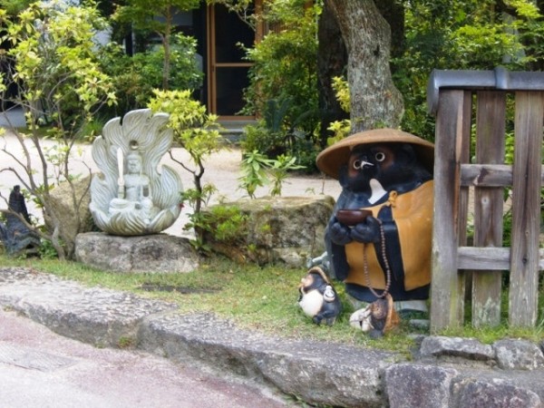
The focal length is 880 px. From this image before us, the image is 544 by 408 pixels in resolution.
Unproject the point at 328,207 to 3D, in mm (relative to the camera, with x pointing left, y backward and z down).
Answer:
(-443, -6875, 25)

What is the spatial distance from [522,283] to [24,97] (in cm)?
446

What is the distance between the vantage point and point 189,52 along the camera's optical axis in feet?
57.2

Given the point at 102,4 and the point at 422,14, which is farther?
the point at 102,4

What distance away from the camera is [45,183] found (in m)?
7.10

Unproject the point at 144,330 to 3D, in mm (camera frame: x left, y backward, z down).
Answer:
(770, -5309, 764)

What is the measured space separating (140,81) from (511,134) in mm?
11088

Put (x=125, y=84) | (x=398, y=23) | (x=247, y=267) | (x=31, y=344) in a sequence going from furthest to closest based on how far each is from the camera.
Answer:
(x=125, y=84) → (x=398, y=23) → (x=247, y=267) → (x=31, y=344)

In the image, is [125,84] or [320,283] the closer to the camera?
[320,283]

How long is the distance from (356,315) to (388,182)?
0.79 meters

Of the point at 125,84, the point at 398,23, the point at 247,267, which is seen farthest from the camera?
the point at 125,84

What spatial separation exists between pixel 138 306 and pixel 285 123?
7.98 meters

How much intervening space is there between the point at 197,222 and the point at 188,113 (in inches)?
33.2

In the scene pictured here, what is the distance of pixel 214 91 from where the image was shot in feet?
62.7

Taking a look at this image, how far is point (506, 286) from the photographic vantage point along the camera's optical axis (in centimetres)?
567

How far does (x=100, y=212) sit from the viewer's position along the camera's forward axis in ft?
21.9

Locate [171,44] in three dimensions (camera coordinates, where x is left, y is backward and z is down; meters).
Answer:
(2.02, -17.73, -3.21)

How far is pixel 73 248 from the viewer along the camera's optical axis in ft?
23.1

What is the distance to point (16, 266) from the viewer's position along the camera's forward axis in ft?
22.3

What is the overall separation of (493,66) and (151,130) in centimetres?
610

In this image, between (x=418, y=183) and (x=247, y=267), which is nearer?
(x=418, y=183)

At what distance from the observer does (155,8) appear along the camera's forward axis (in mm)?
15672

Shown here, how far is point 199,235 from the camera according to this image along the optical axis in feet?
22.9
